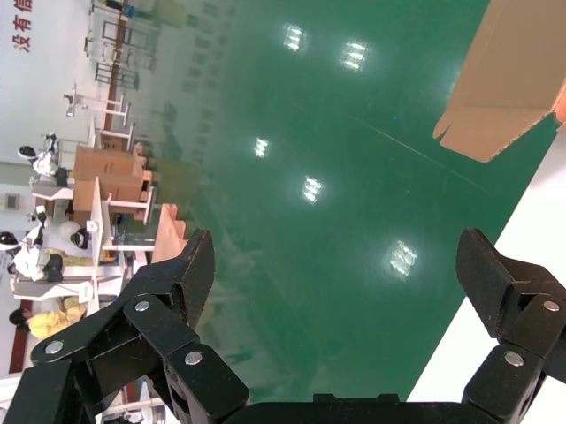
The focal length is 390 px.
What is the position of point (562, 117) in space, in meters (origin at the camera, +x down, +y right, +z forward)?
(-0.061, 0.181, 0.235)

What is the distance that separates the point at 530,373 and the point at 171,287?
0.095 meters

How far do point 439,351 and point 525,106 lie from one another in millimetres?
229

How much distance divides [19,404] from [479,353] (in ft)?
1.107

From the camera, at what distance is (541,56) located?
252 millimetres

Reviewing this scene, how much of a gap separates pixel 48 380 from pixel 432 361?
1.158ft

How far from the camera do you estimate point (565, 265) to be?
0.870ft

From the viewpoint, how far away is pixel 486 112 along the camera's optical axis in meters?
0.304

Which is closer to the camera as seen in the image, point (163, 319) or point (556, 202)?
point (163, 319)

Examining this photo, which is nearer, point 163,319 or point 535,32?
point 163,319

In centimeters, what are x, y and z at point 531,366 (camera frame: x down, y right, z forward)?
(3.3, 5.3, 7.7)

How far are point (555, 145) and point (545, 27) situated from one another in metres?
0.085

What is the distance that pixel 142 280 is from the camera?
12.3cm

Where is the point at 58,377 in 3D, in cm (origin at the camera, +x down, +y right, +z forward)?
(3.5, -4.7, 8.4)

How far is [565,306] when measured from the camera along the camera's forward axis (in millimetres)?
97

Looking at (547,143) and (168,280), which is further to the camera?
(547,143)

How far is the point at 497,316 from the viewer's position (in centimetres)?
11.8

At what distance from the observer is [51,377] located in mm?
84

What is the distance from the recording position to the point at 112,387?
104mm

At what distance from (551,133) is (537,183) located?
46 millimetres

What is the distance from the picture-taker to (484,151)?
28.2 cm
